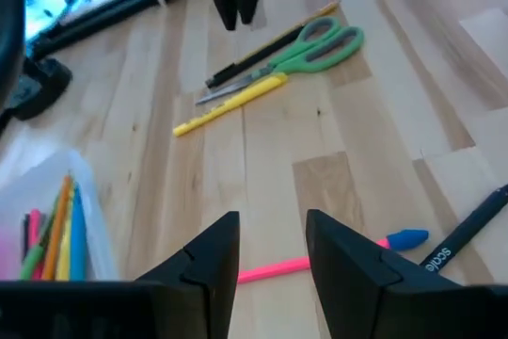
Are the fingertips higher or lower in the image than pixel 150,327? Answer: higher
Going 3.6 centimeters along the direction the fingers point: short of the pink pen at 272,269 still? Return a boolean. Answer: true
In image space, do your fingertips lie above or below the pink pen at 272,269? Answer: above
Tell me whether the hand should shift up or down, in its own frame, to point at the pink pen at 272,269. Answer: down
